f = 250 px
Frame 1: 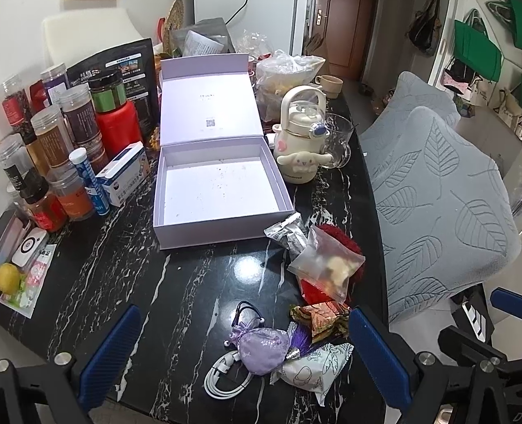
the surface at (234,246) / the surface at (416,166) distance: 45.4 centimetres
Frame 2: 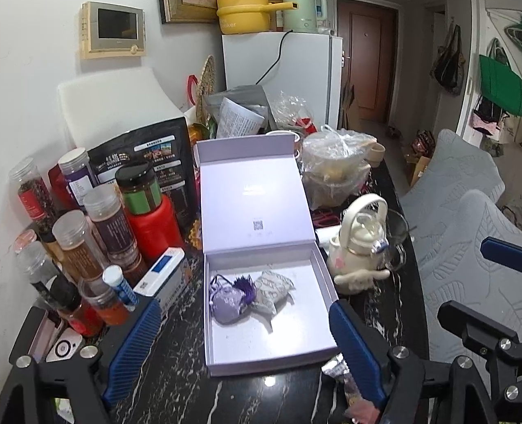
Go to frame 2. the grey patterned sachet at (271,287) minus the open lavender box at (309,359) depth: 8.0 centimetres
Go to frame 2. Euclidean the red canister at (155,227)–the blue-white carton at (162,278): 9.4 centimetres
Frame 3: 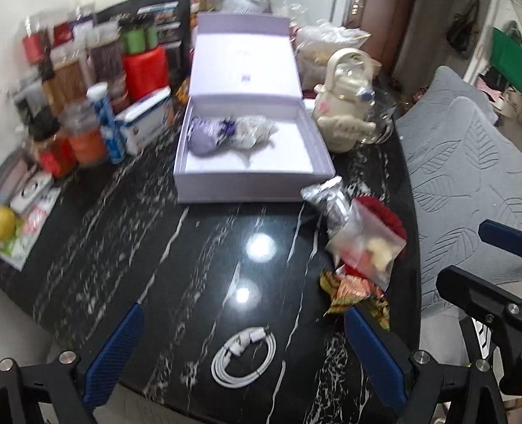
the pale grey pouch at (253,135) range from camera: 39.3 centimetres
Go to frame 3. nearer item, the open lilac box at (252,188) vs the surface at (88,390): the surface at (88,390)
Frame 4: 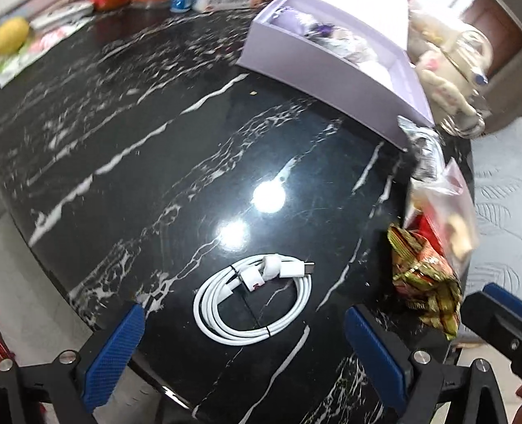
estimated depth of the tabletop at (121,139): 16.5 centimetres
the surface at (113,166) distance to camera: 15.5 centimetres
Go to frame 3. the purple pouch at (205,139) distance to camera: 39.5 centimetres
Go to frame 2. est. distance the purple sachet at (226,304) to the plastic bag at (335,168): 39.2 centimetres
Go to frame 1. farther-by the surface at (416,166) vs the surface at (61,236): 12.1 centimetres
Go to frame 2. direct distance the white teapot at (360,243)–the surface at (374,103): 390.4 centimetres
